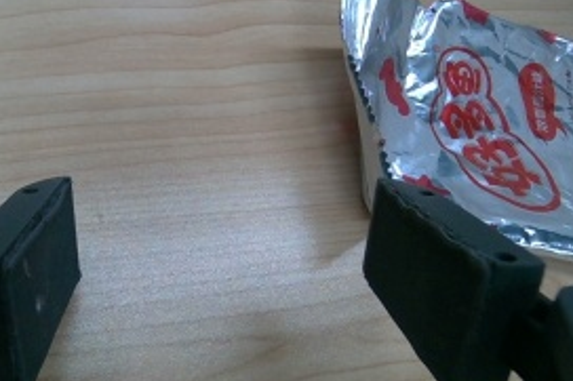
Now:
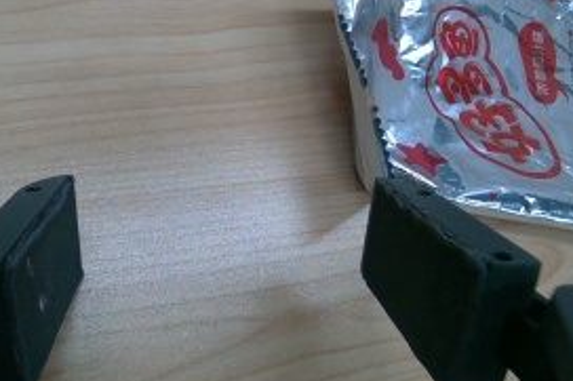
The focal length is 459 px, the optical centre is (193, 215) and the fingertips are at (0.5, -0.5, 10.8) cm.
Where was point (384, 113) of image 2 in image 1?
[389, 146]
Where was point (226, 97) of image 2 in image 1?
[241, 129]
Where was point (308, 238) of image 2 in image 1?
[317, 264]
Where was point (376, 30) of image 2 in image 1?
[383, 69]
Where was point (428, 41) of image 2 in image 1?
[432, 79]
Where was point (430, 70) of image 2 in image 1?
[435, 106]
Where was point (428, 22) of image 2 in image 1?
[433, 61]
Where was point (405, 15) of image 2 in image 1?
[411, 55]
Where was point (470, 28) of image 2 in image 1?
[473, 68]
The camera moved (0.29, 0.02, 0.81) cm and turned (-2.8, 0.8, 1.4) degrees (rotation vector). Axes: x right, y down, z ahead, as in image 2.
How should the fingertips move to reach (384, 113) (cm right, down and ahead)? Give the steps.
Match in image 1: (389, 146)
Lens distortion: small
With the camera's turn undone = (389, 146) rotated by (2.8, -0.8, -1.4) degrees = (381, 119)
Parallax in y = 119 - 113 = 6 px, too small to triangulate
Depth by eye ≈ 14.8 cm
Right of the camera = (x - centre x) * depth / focal length = (384 - 193) * 14.8 / 459 = 6.2 cm
Down from the camera = (y - centre y) * depth / focal length = (113 - 215) * 14.8 / 459 = -3.3 cm
Offset = (right, down, depth) - fingertips = (6.2, -3.3, 14.8) - (0.5, -0.5, 10.8) = (5.7, -2.8, 4.0) cm
Would closing now pinch that exact spot? no
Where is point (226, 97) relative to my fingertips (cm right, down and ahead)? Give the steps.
Match in image 1: (241, 129)
Lens distortion: small
With the camera's turn undone = (241, 129) rotated by (2.8, -0.8, -1.4) degrees = (233, 105)
Parallax in y = 105 - 97 = 8 px, too small to triangulate
Depth by eye ≈ 13.9 cm
Right of the camera = (x - centre x) * depth / focal length = (226 - 193) * 13.9 / 459 = 1.0 cm
Down from the camera = (y - centre y) * depth / focal length = (97 - 215) * 13.9 / 459 = -3.6 cm
Offset = (right, down, depth) - fingertips = (1.0, -3.6, 13.9) - (0.5, -0.5, 10.8) = (0.5, -3.1, 3.1) cm
Would closing now pinch that exact spot? no
